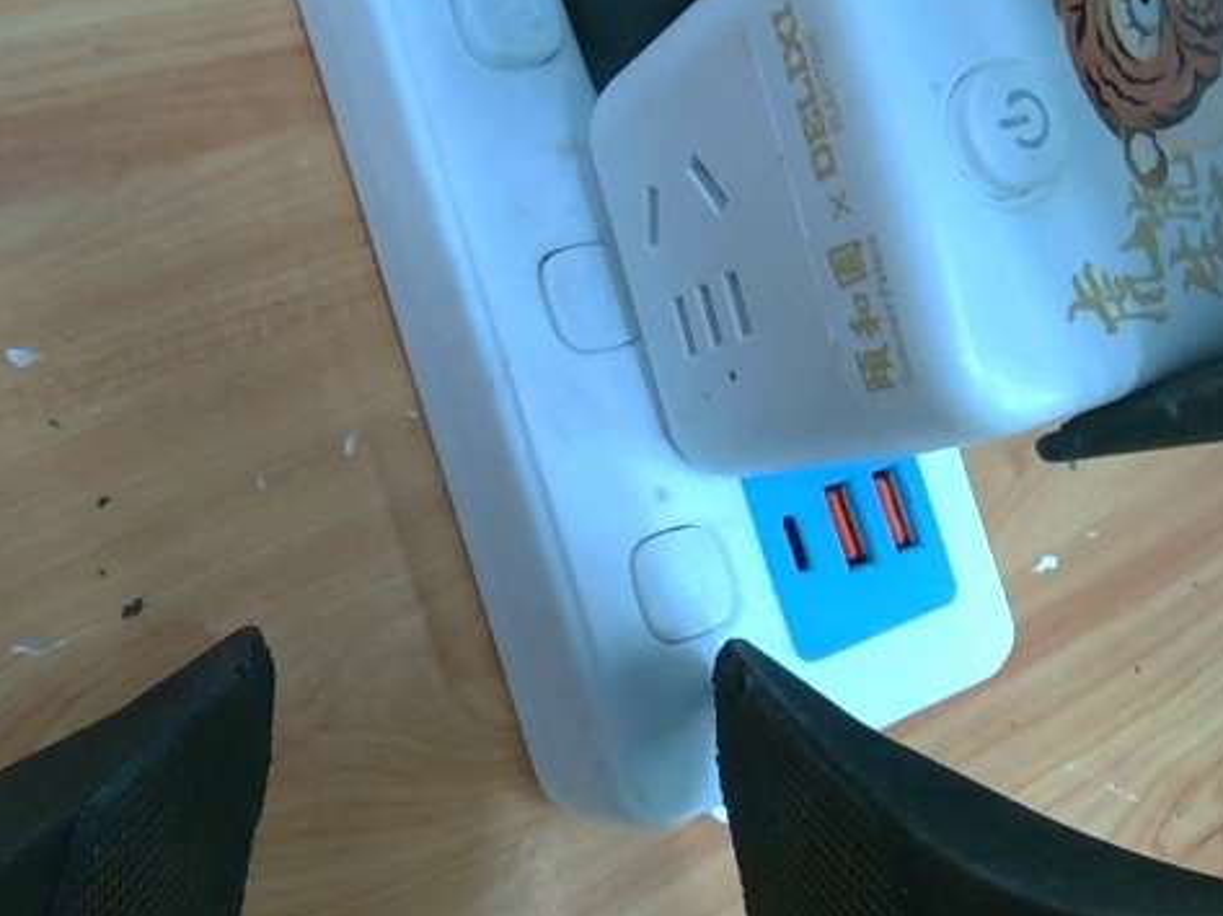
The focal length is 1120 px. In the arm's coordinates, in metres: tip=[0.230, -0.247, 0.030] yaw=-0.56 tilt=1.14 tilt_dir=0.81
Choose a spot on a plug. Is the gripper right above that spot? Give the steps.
Plug: pixel (955, 151)
Going straight down, the gripper lands at: (429, 675)
Error right in the picture ~ 0.018 m
Error up in the picture ~ 0.043 m
Picture right, in the arm's axes = (cos(yaw), sin(yaw)) = (cos(-0.56), sin(-0.56)) = (0.847, -0.531)
Picture up, in the arm's axes = (-sin(yaw), cos(yaw)) = (0.531, 0.847)
Move = error right * picture right + error up * picture up = 0.018 * (0.847, -0.531) + 0.043 * (0.531, 0.847) = (0.038, 0.027) m
Target = tip + move = (0.230, -0.247) + (0.038, 0.027) = (0.268, -0.220) m
Length of the move = sqrt(0.038**2 + 0.027**2) = 0.047 m
Lined up (within 0.02 m)? 0.047 >= 0.02, so no
